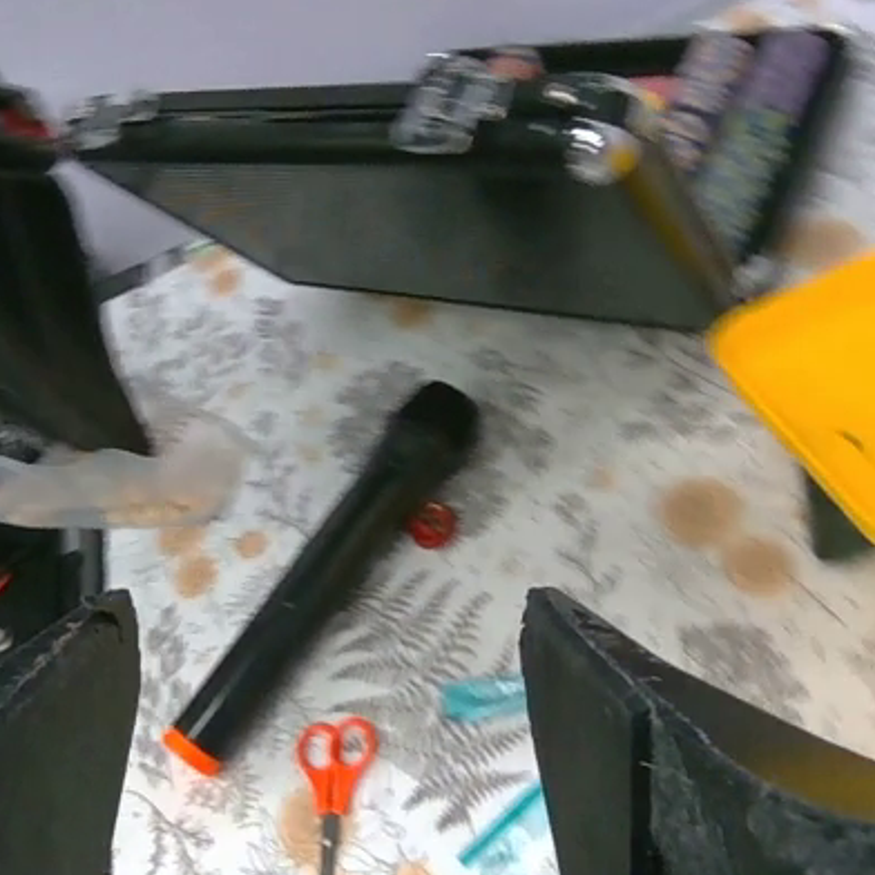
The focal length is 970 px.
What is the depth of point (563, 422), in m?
0.534
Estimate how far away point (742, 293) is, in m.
0.470
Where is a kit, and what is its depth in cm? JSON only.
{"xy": [559, 186], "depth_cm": 34.4}
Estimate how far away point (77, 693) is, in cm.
11.2
